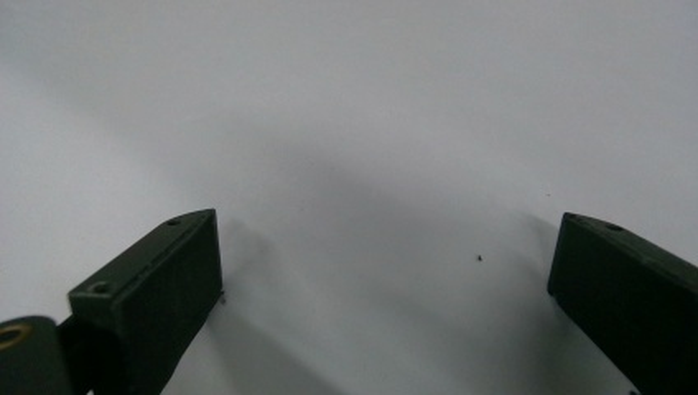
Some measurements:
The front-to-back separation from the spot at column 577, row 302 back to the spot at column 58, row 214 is 0.034 m.
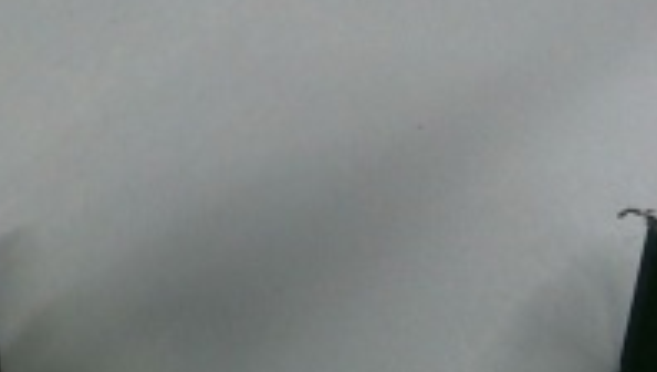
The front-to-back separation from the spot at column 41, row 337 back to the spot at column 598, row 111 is 0.029 m.
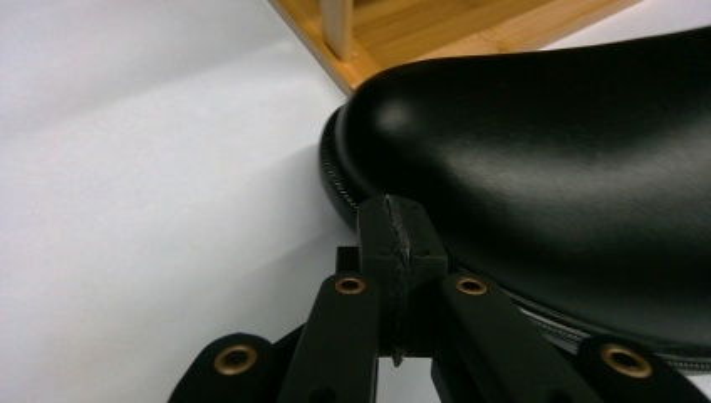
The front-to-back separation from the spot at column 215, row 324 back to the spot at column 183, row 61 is 0.062 m.
